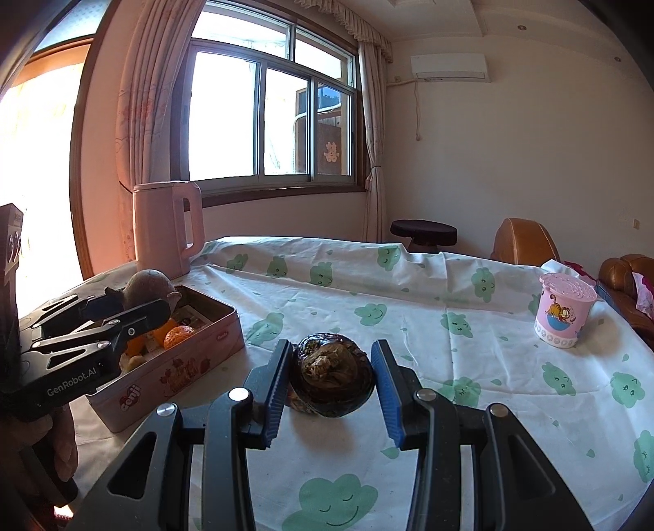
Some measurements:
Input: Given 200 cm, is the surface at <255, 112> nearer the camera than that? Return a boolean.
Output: true
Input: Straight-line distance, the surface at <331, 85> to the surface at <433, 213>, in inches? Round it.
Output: 61 in
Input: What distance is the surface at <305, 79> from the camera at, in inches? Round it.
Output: 61 in
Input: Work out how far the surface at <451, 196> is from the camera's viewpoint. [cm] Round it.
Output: 212 cm
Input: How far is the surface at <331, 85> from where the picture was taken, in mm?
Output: 1712 mm
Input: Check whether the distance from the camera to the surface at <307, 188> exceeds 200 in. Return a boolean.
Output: false
